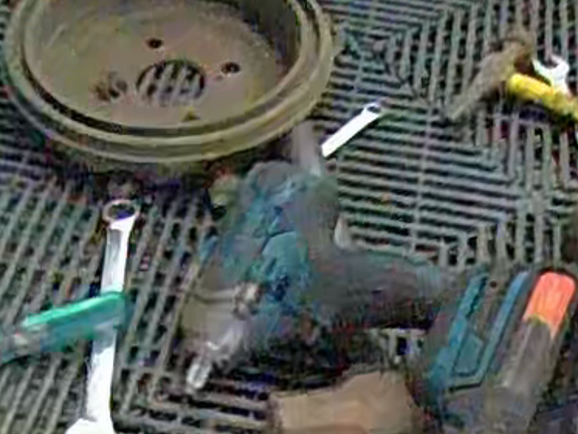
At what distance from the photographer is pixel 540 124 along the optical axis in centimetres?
75.1

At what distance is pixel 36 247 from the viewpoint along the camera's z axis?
0.665 m

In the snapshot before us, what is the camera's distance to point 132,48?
79.2 cm

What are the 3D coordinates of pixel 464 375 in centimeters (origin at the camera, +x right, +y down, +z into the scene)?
(8.4, 7.7, 48.0)

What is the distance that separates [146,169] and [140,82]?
115 millimetres

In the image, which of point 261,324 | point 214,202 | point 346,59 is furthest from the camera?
point 346,59

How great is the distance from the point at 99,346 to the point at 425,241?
23.3 cm

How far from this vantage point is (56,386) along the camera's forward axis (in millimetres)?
597

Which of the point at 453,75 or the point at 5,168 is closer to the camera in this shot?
the point at 5,168

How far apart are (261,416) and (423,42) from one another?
0.376 metres

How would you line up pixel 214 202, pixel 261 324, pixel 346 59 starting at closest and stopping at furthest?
1. pixel 261 324
2. pixel 214 202
3. pixel 346 59

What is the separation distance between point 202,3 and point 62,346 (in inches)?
13.11

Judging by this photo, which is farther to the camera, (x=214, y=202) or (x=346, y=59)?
(x=346, y=59)

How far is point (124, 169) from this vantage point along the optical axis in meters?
0.672

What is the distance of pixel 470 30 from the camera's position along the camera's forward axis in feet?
2.740

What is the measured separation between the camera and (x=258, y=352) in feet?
1.911

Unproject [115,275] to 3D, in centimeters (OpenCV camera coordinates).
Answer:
(-11.7, 3.9, 65.9)

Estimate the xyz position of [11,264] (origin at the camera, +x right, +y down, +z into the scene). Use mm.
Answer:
(-187, 32, 658)

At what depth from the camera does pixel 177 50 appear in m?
0.815

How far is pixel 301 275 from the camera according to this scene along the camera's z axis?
0.584 meters

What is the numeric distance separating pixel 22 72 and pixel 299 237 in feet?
0.907

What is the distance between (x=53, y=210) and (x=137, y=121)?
0.424 ft
